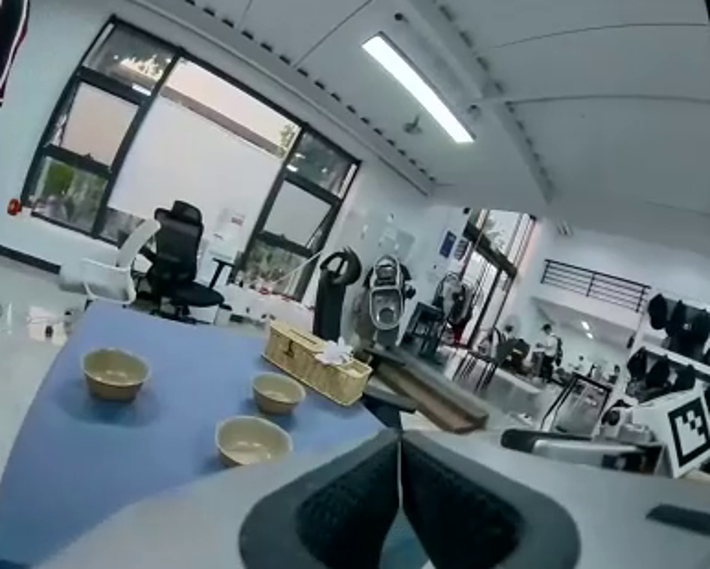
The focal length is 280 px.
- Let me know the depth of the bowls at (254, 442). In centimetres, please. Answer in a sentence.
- The depth of the bowls at (254, 442) is 42.1 centimetres.
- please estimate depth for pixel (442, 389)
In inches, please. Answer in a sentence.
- From where the picture was taken, pixel (442, 389) is about 114.8 inches away.
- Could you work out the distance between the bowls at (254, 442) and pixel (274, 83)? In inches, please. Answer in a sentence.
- The bowls at (254, 442) and pixel (274, 83) are 142.1 inches apart.
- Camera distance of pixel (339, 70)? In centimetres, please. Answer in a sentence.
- The distance between the lens and pixel (339, 70) is 253.8 centimetres.
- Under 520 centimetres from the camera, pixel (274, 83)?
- Yes
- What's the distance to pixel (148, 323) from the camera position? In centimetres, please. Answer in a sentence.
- The depth of pixel (148, 323) is 69.0 centimetres.
